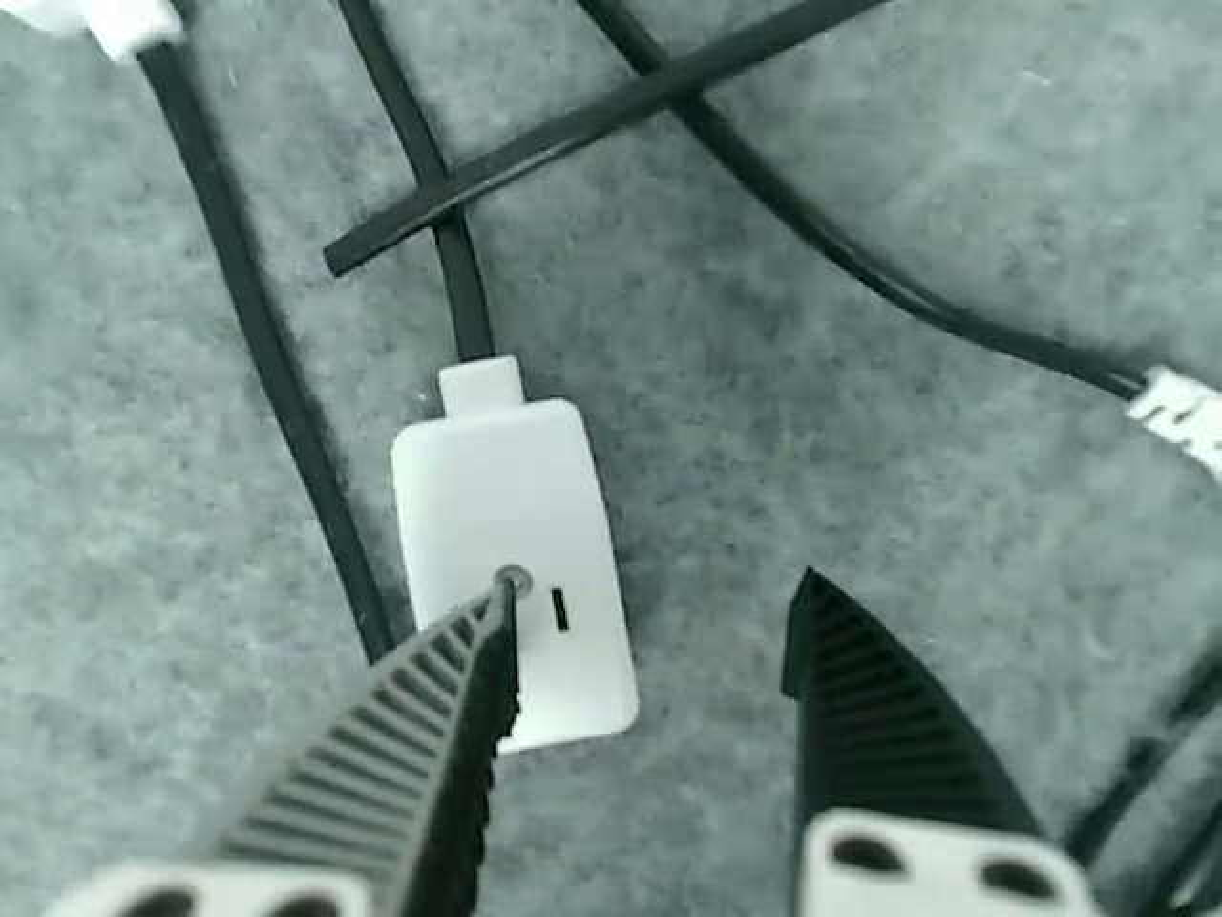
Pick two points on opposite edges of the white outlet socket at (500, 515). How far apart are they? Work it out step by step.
Physical span ~ 6.1 cm
Endpoints: (472, 362), (543, 746)
Span in pixels = sqrt((543 - 472)**2 + (746 - 362)**2) = 391 px
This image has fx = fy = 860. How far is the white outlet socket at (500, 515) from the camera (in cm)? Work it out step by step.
Depth = focal length * physical span / span in pixels = 860 * 6.1 / 391 = 13.4 cm
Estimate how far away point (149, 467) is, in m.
0.143
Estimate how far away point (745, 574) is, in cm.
14.8
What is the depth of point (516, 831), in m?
0.160
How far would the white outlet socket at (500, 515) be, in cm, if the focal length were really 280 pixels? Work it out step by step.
Depth = focal length * physical span / span in pixels = 280 * 6.1 / 391 = 4.4 cm
